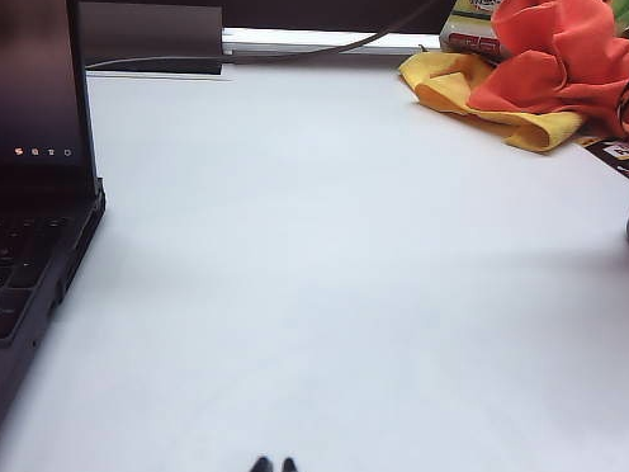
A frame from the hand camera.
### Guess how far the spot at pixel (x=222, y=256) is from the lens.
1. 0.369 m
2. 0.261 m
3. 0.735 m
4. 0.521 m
1. 0.369 m

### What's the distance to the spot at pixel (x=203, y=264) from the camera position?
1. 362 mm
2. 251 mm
1. 362 mm

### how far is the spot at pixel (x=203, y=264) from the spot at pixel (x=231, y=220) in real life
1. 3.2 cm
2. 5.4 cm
2. 5.4 cm

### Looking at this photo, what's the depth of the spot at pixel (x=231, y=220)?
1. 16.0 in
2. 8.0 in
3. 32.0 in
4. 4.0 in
1. 16.0 in

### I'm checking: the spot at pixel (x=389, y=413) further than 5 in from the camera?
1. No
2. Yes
2. Yes

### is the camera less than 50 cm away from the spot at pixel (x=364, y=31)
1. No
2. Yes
1. No

